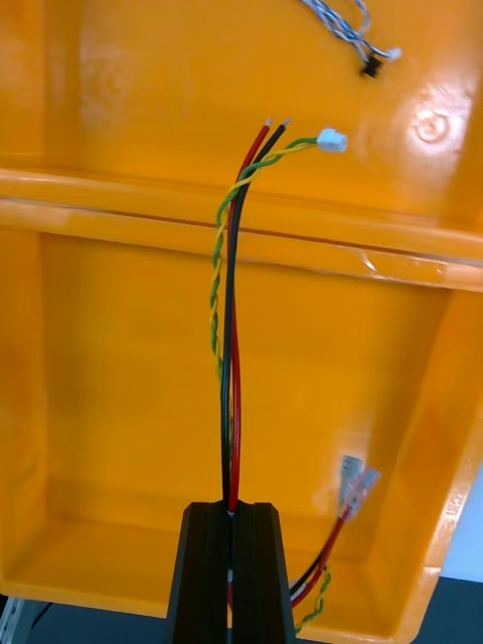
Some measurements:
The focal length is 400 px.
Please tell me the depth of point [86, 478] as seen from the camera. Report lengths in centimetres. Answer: It's 35.3cm away.
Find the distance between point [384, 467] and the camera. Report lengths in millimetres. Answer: It's roughly 336mm from the lens.
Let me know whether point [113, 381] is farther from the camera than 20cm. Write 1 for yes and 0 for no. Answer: 1
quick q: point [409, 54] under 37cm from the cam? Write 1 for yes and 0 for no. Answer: 1
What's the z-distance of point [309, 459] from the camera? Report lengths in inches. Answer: Depth: 13.2in.
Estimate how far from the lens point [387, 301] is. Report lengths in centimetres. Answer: I'd estimate 29.2cm.
